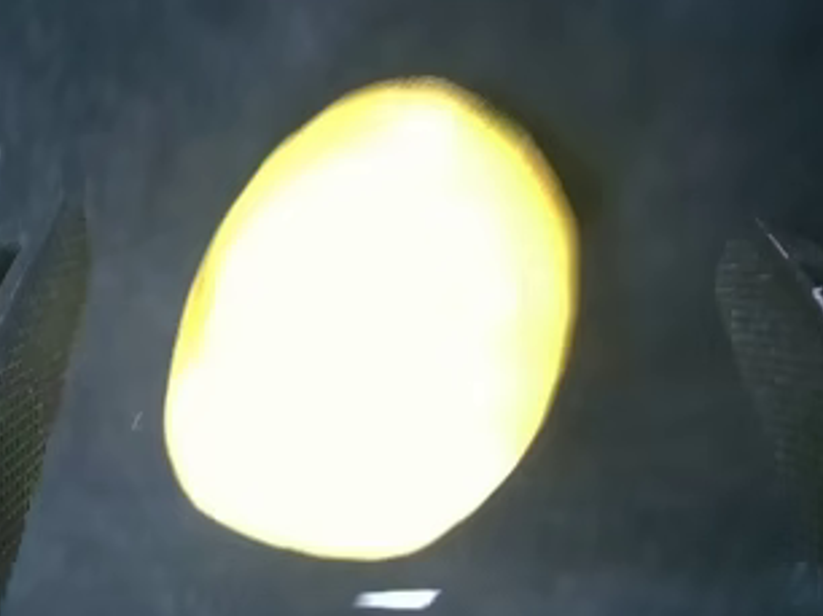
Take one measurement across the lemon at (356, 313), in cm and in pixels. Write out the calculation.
Physical size ≈ 5.6 cm
Edges: (202, 262), (556, 380)
Size in the image = √((556 - 202)² + (380 - 262)²) = 373 px
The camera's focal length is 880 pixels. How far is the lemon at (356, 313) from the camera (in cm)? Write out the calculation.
Distance from the camera = focal length × physical size / size in the image = 880 × 5.6 / 373 = 13.2 cm
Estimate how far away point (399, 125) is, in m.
0.122
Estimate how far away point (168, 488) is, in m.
0.202
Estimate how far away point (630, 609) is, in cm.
21.9
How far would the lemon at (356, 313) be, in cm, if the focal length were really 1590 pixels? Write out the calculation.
Distance from the camera = focal length × physical size / size in the image = 1590 × 5.6 / 373 = 23.9 cm
